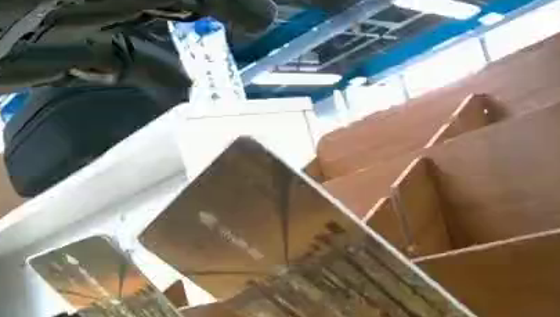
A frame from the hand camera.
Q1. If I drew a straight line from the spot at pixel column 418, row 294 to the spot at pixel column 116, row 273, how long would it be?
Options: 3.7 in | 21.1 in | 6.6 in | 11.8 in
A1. 3.7 in

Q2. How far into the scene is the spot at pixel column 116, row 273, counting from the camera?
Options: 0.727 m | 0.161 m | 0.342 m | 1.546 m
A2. 0.161 m

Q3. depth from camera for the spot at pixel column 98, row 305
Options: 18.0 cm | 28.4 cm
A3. 18.0 cm

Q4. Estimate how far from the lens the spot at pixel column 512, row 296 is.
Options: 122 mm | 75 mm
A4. 122 mm

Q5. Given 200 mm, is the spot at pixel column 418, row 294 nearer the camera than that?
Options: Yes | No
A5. Yes

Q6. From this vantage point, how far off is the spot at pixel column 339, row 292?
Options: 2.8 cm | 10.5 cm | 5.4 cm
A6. 10.5 cm

